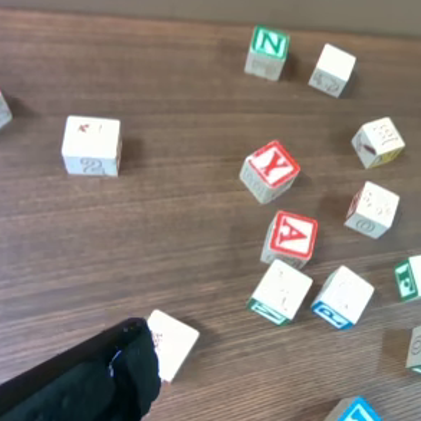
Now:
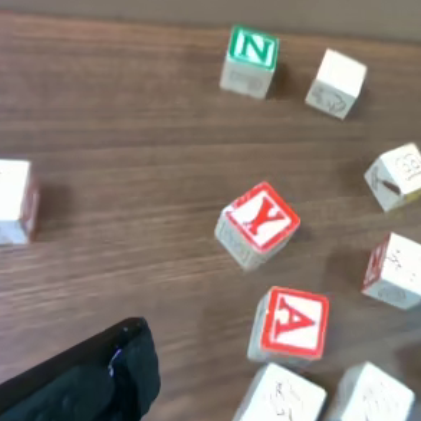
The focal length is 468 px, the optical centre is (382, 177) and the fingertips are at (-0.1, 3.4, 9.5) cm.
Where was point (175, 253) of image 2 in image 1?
[212, 188]
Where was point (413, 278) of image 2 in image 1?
[379, 213]
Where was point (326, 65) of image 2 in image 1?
[325, 56]
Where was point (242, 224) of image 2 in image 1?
[258, 169]
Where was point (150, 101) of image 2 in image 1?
[194, 81]
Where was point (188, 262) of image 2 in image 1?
[221, 195]
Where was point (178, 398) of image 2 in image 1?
[213, 282]
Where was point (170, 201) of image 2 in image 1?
[209, 153]
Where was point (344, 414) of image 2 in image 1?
[323, 295]
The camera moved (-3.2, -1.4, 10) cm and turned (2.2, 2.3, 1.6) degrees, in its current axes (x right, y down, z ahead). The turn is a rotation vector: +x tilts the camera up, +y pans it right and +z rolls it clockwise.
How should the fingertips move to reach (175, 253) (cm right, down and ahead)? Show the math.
Match in image 1: (212, 188)
Lens distortion: small
With the camera's turn undone = (212, 188) rotated by (-2.2, -2.3, -1.6) degrees = (191, 211)
Parallax in y = 211 - 253 = -42 px
Pixels from centre = 211 - 177 = 34 px
Depth = (focal length × move down - pixels from centre × move ahead) / parallax = (468 × (-1.4) - 34 × 10) / (-42) = (-655.2 - 340) / (-42) = -995.2 / (-42) = 23.7 cm
Right of the camera = (x - centre x) × depth / focal length = (175 - 382) × 23.7 / 468 = -10.5 cm
Down from the camera = (y - centre y) × depth / focal length = (253 - 177) × 23.7 / 468 = 3.8 cm
Offset = (right, down, depth) - fingertips = (-10.5, 3.8, 23.7) - (-0.1, 3.4, 9.5) = (-10.4, 0.4, 14.2) cm
Is that point where the fingertips would close? no
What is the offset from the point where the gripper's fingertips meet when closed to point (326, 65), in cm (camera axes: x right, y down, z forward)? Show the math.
Match in image 1: (325, 56)
Lens distortion: small
With the camera's turn undone = (325, 56) rotated by (-2.2, -2.3, -1.6) degrees = (303, 76)
Parallax in x = 303 - 326 = -23 px
Pixels from centre = 303 - 382 = -79 px
Depth = (focal length × move right - pixels from centre × move ahead) / parallax = (468 × (-3.2) - (-79) × 10) / (-23) = (-1497.6 - (-790)) / (-23) = -707.6 / (-23) = 30.8 cm
Right of the camera = (x - centre x) × depth / focal length = (326 - 382) × 30.8 / 468 = -3.7 cm
Down from the camera = (y - centre y) × depth / focal length = (65 - 177) × 30.8 / 468 = -7.4 cm
Offset = (right, down, depth) - fingertips = (-3.7, -7.4, 30.8) - (-0.1, 3.4, 9.5) = (-3.6, -10.8, 21.3) cm
Is that point where the fingertips would close? no
